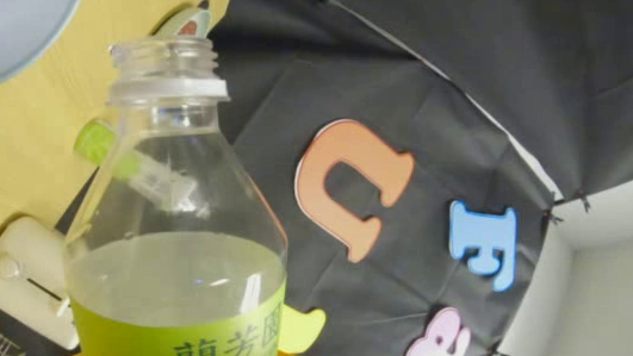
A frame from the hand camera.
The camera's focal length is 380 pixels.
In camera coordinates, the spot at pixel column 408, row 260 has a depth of 0.943 m.
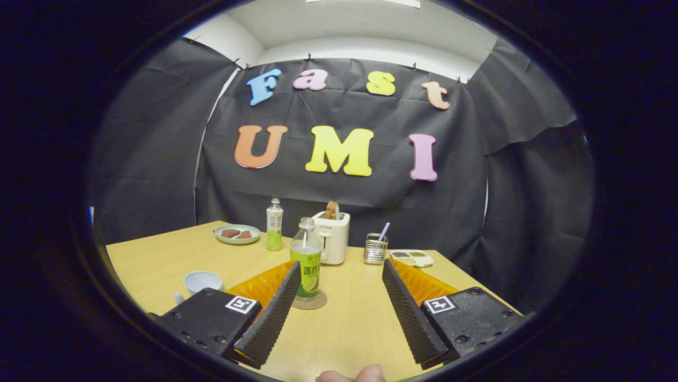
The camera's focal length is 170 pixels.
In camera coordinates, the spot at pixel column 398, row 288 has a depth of 0.097 m.
